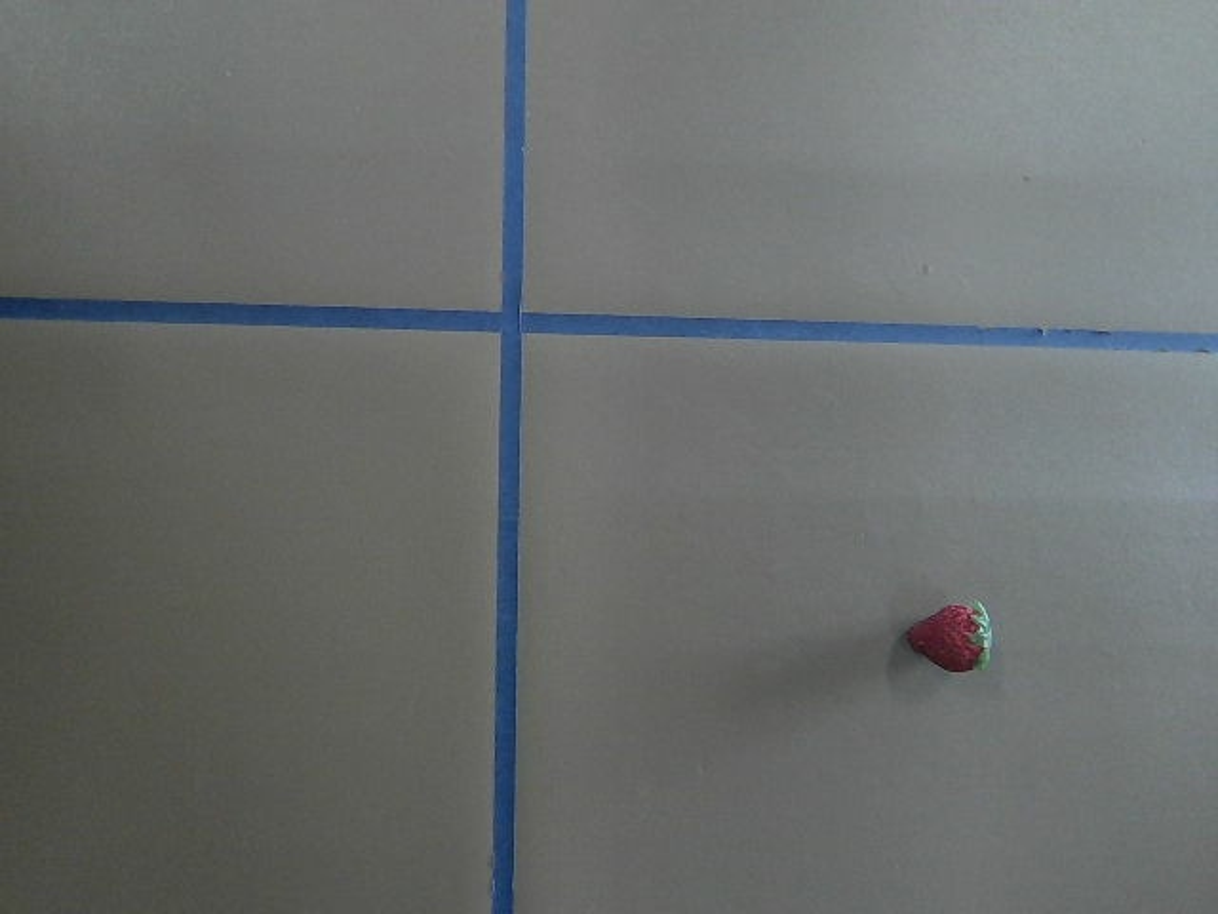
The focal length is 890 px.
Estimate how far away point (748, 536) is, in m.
0.430
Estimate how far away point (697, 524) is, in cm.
42.8
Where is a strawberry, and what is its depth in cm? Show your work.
Location: (954, 638)
Opposite edges: (915, 649), (990, 630)
Span in the image = √((990 − 915)² + (649 − 630)²) = 77 px
Actual span ≈ 3.5 cm
Depth = focal length × actual span ÷ span in the image = 890 × 3.5 ÷ 77 = 40.5 cm
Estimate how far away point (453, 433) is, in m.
0.420
